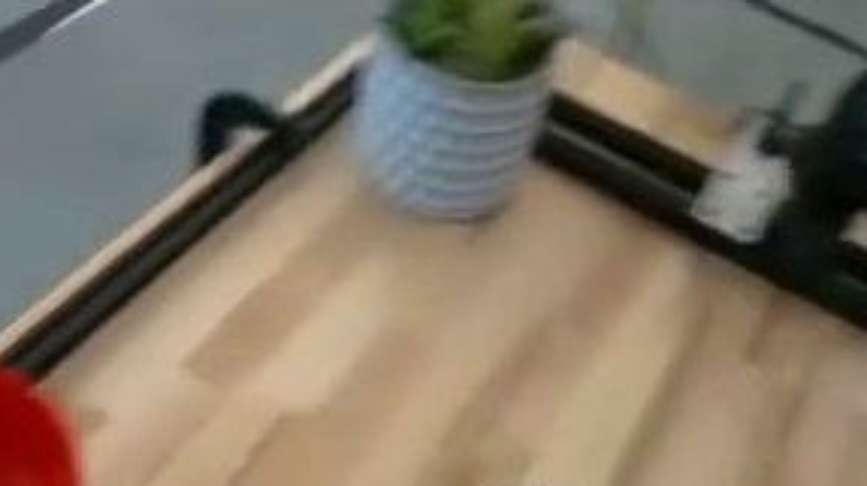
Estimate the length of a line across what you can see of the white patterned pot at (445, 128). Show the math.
True span ≈ 13.1 cm
Opposite edges: (353, 117), (532, 147)
Span in pixels = √((532 − 353)² + (147 − 117)²) = 181 px
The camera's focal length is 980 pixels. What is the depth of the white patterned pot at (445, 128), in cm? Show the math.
Distance from the camera = focal length × true span / span in pixels = 980 × 13.1 / 181 = 70.9 cm
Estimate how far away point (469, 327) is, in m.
0.672
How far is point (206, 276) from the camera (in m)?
0.649
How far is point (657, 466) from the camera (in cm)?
63.4
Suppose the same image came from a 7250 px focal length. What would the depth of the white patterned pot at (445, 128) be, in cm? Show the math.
Distance from the camera = focal length × true span / span in pixels = 7250 × 13.1 / 181 = 524.7 cm
